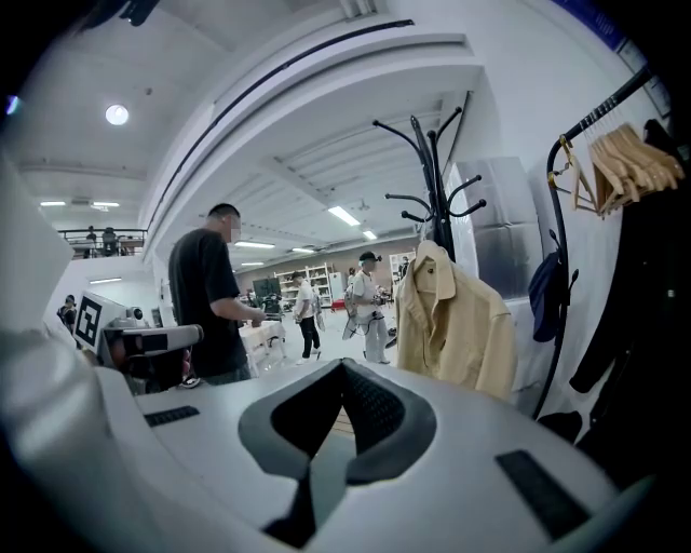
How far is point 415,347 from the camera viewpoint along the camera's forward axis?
53.1 cm

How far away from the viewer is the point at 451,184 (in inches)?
28.55

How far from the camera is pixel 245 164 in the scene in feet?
3.98

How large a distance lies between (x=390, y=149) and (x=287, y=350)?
12.936 feet

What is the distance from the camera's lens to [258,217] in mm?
3079

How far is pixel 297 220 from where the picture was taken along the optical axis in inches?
145.05

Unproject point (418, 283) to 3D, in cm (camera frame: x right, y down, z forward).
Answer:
(24.5, 1.8, 52.0)

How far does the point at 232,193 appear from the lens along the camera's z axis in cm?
200.7

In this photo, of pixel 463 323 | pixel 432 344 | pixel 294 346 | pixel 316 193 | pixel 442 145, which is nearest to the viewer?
pixel 463 323

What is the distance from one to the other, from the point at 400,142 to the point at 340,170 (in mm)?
866

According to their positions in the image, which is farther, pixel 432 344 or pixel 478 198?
pixel 478 198

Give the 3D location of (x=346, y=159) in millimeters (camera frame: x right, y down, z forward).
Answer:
(9, -1504, 1795)

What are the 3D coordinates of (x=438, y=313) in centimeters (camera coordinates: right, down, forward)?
(23.6, 9.0, 37.4)

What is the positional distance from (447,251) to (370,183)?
2534mm

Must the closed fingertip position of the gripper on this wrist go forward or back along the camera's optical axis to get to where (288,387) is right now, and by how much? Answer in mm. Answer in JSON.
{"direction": "back", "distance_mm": 40}

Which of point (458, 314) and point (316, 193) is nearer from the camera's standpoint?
point (458, 314)

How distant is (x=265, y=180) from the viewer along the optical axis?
1.92 m

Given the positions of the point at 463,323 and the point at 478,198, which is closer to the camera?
the point at 463,323

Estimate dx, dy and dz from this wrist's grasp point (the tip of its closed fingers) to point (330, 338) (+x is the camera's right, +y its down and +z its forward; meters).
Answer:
(-0.324, 1.334, 3.501)

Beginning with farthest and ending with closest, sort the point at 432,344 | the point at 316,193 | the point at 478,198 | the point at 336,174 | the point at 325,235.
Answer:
the point at 325,235 > the point at 316,193 > the point at 336,174 > the point at 478,198 > the point at 432,344

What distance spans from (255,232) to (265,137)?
3.01 meters

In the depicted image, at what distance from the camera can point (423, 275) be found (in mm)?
490

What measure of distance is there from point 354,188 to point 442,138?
1579mm

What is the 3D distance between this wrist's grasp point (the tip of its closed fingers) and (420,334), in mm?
511

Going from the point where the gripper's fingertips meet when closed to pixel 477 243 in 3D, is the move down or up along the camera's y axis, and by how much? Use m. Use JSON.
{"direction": "up", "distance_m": 0.206}

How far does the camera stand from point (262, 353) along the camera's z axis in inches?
119.65

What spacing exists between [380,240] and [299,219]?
8.181 ft
